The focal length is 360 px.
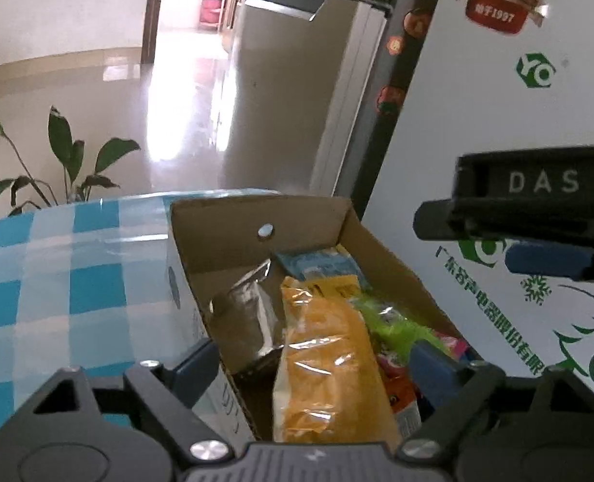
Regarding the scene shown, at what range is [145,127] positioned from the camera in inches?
52.97

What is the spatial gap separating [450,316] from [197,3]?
4.319 metres

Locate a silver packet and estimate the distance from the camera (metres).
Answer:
[247, 326], 0.234 metres

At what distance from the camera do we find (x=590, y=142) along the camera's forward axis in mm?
202

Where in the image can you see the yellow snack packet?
(325, 370)

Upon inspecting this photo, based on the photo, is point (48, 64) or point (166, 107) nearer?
point (166, 107)

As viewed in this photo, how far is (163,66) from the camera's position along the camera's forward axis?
2.057 meters

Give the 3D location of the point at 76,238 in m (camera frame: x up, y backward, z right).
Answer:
(0.005, -0.332, -0.236)

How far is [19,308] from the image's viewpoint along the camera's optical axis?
25.1cm

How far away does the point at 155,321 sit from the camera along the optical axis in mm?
282

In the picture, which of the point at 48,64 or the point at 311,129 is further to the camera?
the point at 48,64

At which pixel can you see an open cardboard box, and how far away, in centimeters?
[233, 244], 32.9 centimeters

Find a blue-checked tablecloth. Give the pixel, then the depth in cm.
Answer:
(54, 292), 27.4 cm

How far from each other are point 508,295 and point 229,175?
2.458ft

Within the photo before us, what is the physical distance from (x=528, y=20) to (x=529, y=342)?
295 mm

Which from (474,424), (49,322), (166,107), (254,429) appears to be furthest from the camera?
(166,107)

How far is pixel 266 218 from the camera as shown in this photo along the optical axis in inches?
13.14

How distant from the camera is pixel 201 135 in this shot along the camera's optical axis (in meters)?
1.371

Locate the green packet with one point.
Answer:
(387, 321)

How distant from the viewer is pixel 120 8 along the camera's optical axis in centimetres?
174.9

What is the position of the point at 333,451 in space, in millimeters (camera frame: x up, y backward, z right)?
(-37, -56, 6)

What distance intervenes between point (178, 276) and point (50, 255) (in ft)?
0.554
